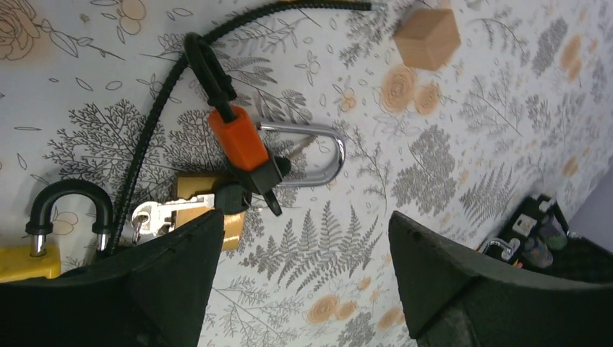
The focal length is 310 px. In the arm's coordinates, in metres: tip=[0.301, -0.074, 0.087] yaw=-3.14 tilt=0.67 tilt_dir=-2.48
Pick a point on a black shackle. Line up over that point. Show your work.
Black shackle: pixel (39, 227)
Spot straight below the gripper: (273, 187)
Error right in the image: about -0.111 m
Error up in the image: about -0.006 m
Image right, in the arm's axes = (cos(yaw), sin(yaw)) = (cos(-3.14), sin(-3.14)) = (-1.000, -0.002)
Image up, in the arm's axes = (-sin(yaw), cos(yaw)) = (0.002, -1.000)
Move = error right * image right + error up * image up = -0.111 * (-1.000, -0.002) + (-0.006) * (0.002, -1.000) = (0.111, 0.006) m
New position = tip + move = (0.301, -0.074) + (0.111, 0.006) = (0.412, -0.068) m
Length of the move = sqrt(0.111^2 + 0.006^2) = 0.111 m
Lined up to begin with (within 0.02 m)? 0.111 >= 0.02, so no
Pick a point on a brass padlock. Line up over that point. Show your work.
Brass padlock: pixel (194, 183)
Spot straight below the gripper: (273, 187)
Error right in the image: about -0.035 m
Error up in the image: about -0.003 m
Image right, in the arm's axes = (cos(yaw), sin(yaw)) = (cos(-3.14), sin(-3.14)) = (-1.000, -0.002)
Image up, in the arm's axes = (-sin(yaw), cos(yaw)) = (0.002, -1.000)
Move = error right * image right + error up * image up = -0.035 * (-1.000, -0.002) + (-0.003) * (0.002, -1.000) = (0.035, 0.003) m
New position = tip + move = (0.301, -0.074) + (0.035, 0.003) = (0.336, -0.071) m
Length of the move = sqrt(0.035^2 + 0.003^2) = 0.035 m
Lined up to begin with (within 0.02 m)? 0.035 >= 0.02, so no
